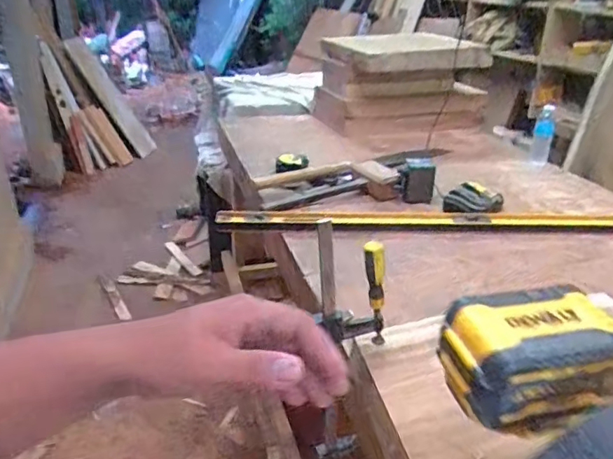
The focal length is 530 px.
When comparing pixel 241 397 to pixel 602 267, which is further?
pixel 241 397

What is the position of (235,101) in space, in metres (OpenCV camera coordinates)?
(-0.321, -0.574, 2.377)

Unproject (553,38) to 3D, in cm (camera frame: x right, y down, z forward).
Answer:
(120.6, -93.1, 258.1)

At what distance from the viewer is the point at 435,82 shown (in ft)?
5.92

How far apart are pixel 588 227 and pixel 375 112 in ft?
2.92

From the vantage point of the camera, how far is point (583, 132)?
95.36 inches

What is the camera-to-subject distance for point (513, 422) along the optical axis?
404 millimetres

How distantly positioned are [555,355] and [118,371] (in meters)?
0.31

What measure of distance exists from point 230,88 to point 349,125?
699 mm

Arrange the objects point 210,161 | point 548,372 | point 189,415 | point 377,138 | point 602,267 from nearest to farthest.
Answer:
point 548,372 → point 602,267 → point 189,415 → point 377,138 → point 210,161

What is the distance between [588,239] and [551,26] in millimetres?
1791

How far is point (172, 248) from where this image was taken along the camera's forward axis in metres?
2.79

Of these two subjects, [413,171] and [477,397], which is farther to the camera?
[413,171]

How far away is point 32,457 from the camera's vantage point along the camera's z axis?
1.61 m

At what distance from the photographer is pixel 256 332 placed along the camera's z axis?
13.70 inches

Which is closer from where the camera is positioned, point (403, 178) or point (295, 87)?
point (403, 178)

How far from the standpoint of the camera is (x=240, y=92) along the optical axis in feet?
7.80

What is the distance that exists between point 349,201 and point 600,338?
97.6 centimetres

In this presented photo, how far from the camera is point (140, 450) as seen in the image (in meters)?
1.66

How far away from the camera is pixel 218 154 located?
2212 millimetres

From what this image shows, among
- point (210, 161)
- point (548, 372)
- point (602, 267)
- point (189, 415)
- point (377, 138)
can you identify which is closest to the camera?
point (548, 372)

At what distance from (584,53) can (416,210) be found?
173.3 cm

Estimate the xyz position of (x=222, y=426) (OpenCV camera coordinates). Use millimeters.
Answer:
(-275, 645, 1732)
